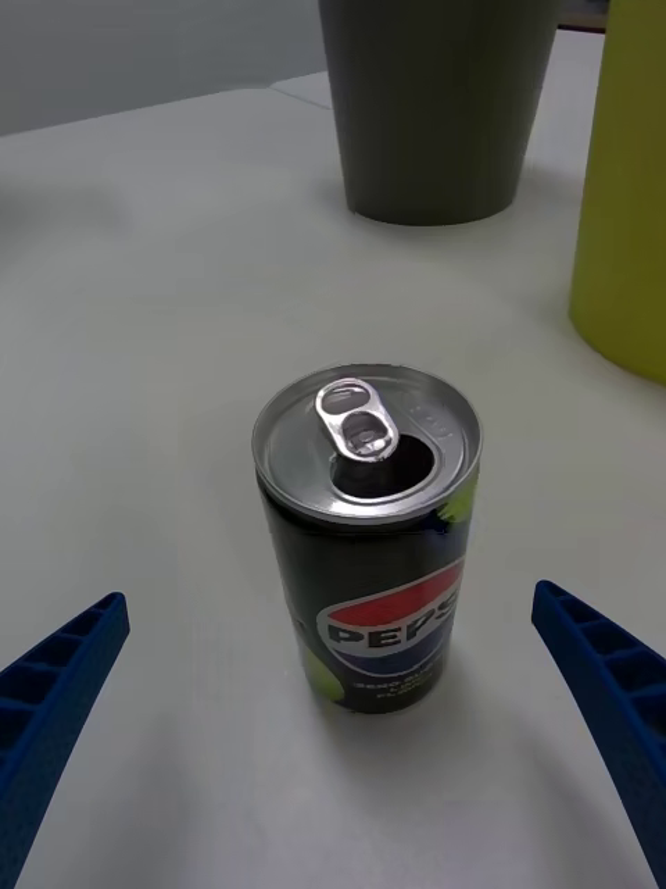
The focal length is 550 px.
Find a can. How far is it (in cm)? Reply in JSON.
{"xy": [368, 502], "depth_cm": 11.1}
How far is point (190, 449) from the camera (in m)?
0.27
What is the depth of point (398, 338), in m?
0.33
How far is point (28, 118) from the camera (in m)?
0.79
